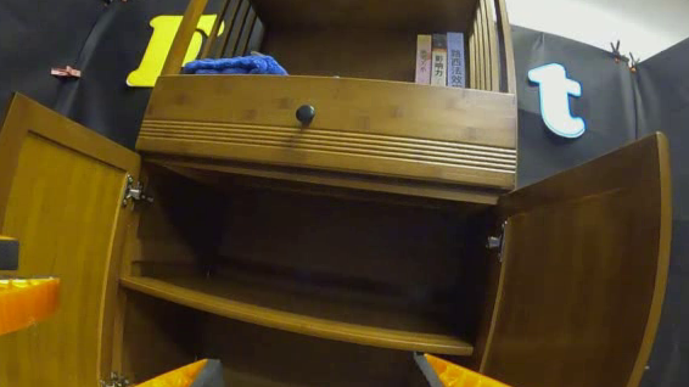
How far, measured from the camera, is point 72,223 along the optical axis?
0.417m

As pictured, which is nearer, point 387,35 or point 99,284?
point 99,284

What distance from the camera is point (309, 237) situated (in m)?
0.832

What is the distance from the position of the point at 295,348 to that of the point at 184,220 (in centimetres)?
41.8

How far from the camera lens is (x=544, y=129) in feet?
3.507

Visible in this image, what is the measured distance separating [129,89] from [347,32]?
2.320ft

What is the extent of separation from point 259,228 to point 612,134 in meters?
1.136

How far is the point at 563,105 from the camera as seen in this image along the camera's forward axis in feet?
3.524

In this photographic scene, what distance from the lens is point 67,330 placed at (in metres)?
0.406

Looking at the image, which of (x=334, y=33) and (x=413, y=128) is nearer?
(x=413, y=128)

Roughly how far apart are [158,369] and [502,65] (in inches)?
34.61

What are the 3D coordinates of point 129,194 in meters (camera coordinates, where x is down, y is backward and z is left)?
(0.002, -0.528, 0.325)

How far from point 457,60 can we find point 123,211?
0.729 metres

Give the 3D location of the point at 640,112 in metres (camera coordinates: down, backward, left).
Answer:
(-0.308, -1.041, -1.040)

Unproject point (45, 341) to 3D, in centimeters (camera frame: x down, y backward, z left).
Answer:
(22.4, -36.2, 38.3)

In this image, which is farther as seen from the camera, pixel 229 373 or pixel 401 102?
pixel 229 373

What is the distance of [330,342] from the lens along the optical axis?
826 millimetres

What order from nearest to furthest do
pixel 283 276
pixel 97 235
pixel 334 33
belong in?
pixel 97 235, pixel 283 276, pixel 334 33

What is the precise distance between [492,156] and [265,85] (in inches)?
13.40

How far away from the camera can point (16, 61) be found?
75.3cm

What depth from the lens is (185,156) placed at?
539 millimetres

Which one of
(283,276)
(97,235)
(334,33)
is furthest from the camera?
(334,33)

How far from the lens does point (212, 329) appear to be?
84.5 centimetres
